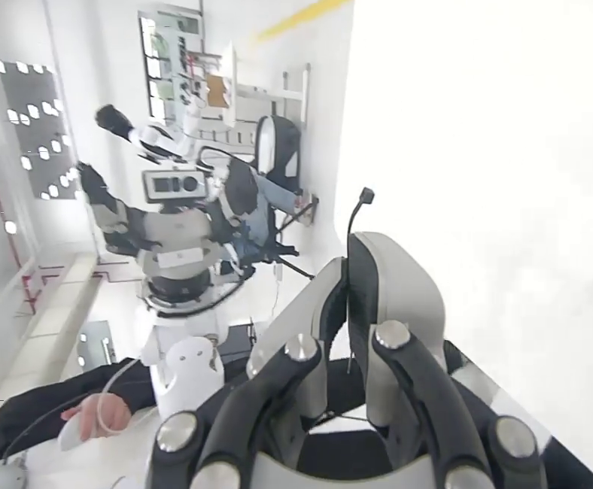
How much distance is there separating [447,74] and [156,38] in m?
6.96

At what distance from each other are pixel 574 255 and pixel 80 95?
746.4 cm

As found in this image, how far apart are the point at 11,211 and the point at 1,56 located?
2.39 metres

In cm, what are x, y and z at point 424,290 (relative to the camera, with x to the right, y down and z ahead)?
(4.0, 1.5, 9.9)

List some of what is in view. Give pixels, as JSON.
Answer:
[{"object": "zip tie", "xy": [367, 195]}]

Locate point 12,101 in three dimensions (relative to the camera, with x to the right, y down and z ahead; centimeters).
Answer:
(-439.7, -225.1, 613.8)

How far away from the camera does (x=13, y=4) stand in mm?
5792

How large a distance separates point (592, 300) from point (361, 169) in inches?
14.97

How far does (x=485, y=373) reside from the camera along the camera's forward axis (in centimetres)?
32.7

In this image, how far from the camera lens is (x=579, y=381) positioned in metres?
0.21

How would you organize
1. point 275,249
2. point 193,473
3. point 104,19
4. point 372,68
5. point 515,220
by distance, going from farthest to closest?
point 104,19 → point 275,249 → point 372,68 → point 515,220 → point 193,473

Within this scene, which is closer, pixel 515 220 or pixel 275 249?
pixel 515 220

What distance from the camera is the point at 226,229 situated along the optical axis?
1.153ft

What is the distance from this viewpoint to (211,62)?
6.11m

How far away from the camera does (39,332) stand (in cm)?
575.3

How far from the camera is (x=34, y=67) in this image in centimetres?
608.9

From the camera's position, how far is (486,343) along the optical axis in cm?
29.4

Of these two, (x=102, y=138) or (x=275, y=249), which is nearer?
(x=275, y=249)
